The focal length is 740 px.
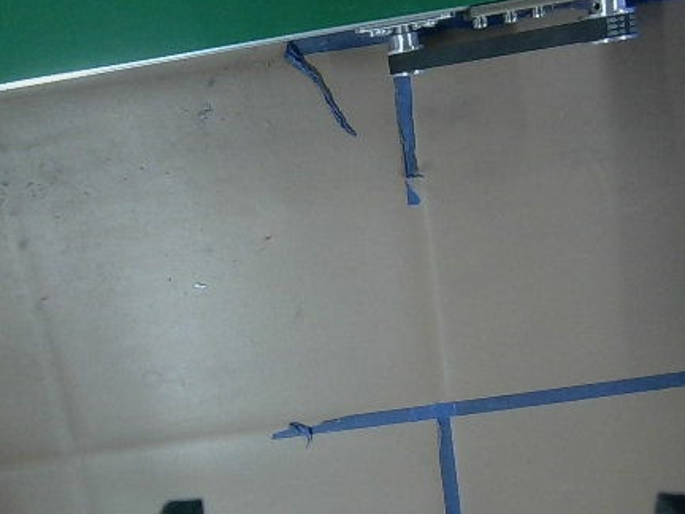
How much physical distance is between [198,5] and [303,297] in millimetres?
189

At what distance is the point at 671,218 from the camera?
1.457 feet

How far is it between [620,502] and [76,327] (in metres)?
0.378

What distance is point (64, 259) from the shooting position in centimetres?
46.8

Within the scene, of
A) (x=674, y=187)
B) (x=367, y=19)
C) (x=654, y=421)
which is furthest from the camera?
(x=654, y=421)

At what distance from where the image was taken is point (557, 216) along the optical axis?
44.7cm

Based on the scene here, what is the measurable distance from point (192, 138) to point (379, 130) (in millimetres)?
112

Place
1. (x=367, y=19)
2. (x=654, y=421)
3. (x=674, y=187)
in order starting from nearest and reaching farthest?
(x=367, y=19) → (x=674, y=187) → (x=654, y=421)

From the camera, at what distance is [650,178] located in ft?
1.440

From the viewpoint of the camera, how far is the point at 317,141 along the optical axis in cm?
44.2

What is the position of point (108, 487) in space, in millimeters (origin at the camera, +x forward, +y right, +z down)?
(507, -158, 156)

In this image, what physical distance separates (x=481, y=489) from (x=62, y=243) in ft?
1.035

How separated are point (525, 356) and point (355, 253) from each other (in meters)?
0.128

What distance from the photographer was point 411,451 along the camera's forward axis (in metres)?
0.491

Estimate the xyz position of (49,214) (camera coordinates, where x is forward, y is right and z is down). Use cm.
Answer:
(46.1, -18.0, -2.6)

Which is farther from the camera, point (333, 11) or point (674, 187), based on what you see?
point (674, 187)

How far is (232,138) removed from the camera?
0.444 m

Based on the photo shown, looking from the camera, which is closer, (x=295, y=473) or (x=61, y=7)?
(x=61, y=7)

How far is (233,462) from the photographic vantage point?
1.636ft

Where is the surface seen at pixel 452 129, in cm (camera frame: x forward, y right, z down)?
(43.7, 6.6, -7.6)

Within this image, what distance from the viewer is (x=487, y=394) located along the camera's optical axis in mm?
479

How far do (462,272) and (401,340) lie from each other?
0.059 m
